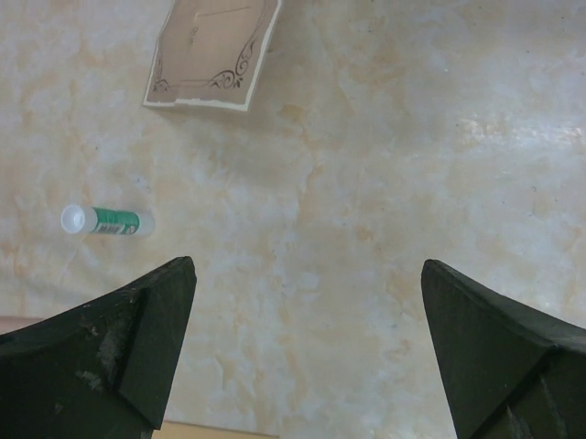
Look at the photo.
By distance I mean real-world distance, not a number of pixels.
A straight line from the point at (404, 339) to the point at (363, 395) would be 52 mm long.
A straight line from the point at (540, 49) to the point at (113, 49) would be 357 mm long.
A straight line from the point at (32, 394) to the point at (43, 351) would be 7 mm long.
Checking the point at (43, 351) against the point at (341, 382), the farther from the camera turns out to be the point at (341, 382).
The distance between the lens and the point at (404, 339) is 287 mm.
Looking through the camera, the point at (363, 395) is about 292 mm away.
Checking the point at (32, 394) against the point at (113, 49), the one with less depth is the point at (32, 394).
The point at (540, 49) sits 274 mm from the camera.
